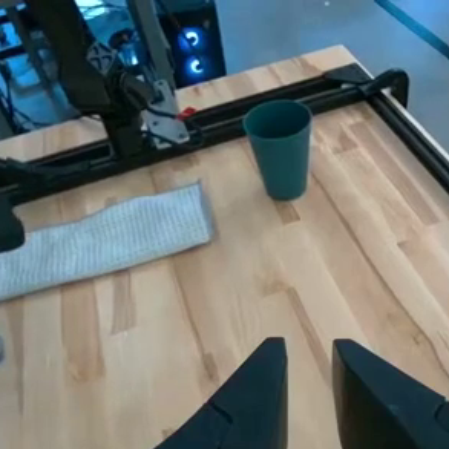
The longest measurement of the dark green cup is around 0.123m.
